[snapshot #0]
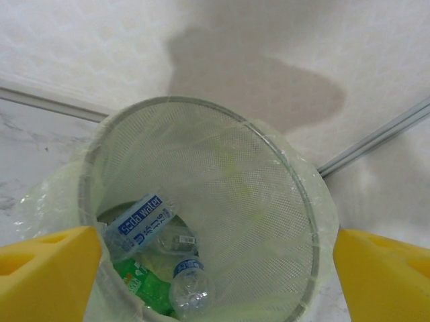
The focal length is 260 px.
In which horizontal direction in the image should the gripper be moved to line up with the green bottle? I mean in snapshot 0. Left.
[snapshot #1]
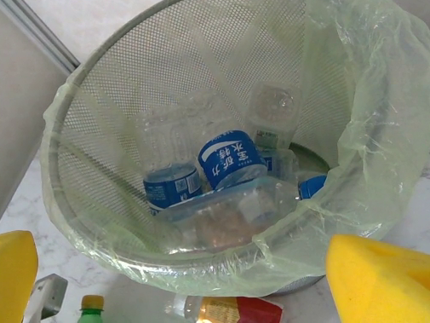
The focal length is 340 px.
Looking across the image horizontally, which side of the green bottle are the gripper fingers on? Right.
